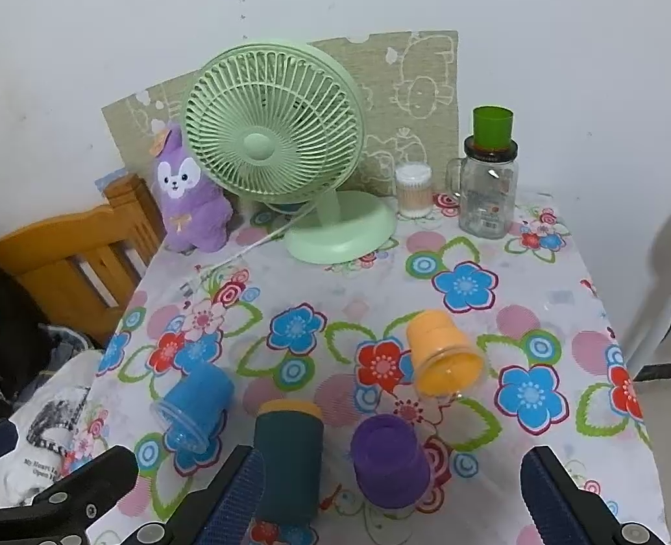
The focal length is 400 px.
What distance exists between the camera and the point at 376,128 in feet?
1.989

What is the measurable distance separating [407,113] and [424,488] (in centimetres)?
52.0

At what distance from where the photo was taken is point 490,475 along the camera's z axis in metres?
0.307

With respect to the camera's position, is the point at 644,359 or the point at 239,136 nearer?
the point at 239,136

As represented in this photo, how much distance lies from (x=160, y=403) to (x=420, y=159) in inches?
20.46

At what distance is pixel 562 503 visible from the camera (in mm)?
71

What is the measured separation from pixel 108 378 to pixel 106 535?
0.231 metres

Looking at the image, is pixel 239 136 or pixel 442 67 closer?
pixel 239 136

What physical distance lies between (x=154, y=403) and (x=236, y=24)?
0.521 metres

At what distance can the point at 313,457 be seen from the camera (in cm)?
32.2

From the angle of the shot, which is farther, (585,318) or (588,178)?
(588,178)

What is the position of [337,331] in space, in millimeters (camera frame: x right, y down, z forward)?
(3, 71, 474)

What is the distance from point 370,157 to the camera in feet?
2.109

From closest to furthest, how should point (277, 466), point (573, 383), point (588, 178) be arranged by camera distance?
point (277, 466)
point (573, 383)
point (588, 178)

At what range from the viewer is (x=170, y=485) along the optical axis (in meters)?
0.363

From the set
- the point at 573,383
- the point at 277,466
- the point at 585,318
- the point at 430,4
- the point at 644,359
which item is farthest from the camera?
the point at 644,359

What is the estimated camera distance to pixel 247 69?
361mm

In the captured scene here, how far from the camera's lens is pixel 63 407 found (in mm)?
603

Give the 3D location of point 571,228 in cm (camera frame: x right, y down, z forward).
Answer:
(44.5, -10.3, 67.1)

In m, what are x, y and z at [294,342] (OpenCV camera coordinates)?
(-0.049, 0.083, 0.475)

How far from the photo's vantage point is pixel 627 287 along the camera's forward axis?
2.433 feet

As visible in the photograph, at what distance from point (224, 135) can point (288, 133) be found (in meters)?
0.073

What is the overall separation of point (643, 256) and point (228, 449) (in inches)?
33.97
